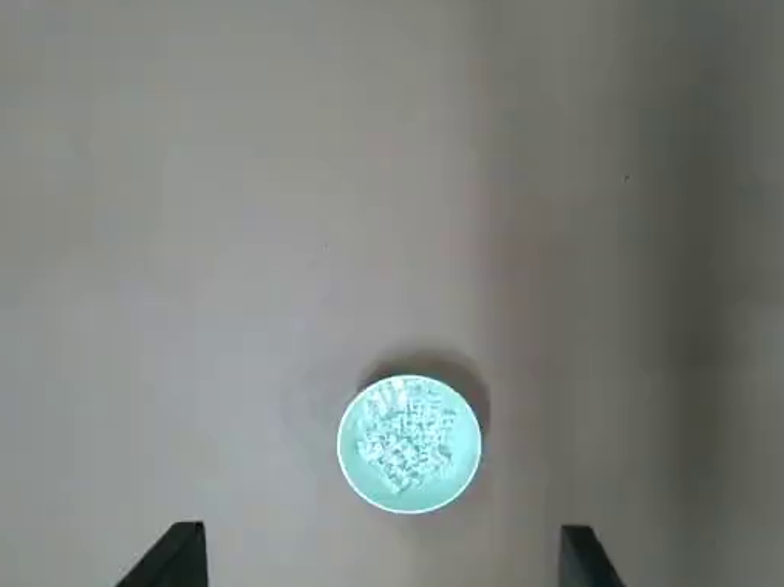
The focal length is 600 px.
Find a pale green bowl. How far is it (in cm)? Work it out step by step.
Position in the image: (441, 488)
Opposite edges: (337, 444), (481, 444)
Span in pixels = 481 - 337 = 144 px
Actual span ≈ 13.8 cm
Depth = focal length · actual span / span in pixels = 600 · 13.8 / 144 = 57.5 cm
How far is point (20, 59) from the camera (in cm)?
56.6
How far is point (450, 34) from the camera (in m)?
0.567
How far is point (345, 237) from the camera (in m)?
0.591
